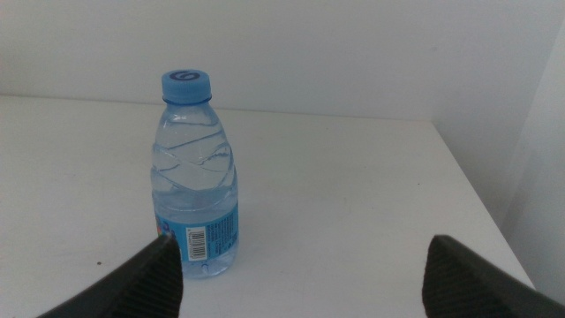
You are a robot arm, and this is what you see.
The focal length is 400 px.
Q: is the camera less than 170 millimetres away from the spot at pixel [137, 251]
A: no
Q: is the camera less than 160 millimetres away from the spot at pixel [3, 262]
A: no
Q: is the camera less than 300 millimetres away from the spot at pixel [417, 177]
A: no
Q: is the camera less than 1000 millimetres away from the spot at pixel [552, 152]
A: yes
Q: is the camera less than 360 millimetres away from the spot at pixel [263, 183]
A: no
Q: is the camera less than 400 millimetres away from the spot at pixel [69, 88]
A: no
